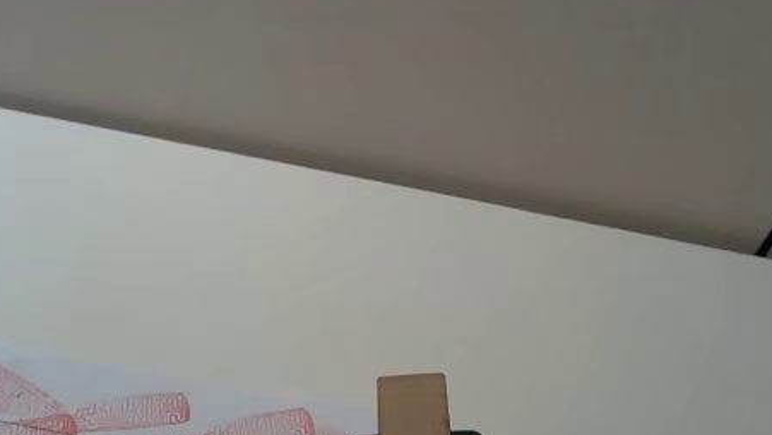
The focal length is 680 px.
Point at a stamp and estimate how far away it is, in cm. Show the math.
Position in the image: (146, 410)
Endpoints: (76, 417), (188, 406)
Size in the image = √((188 - 76)² + (417 - 406)²) = 113 px
True size ≈ 3.9 cm
Distance from the camera = focal length × true size / size in the image = 680 × 3.9 / 113 = 23.5 cm
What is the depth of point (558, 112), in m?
0.267
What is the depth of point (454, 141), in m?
0.290
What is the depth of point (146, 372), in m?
0.245
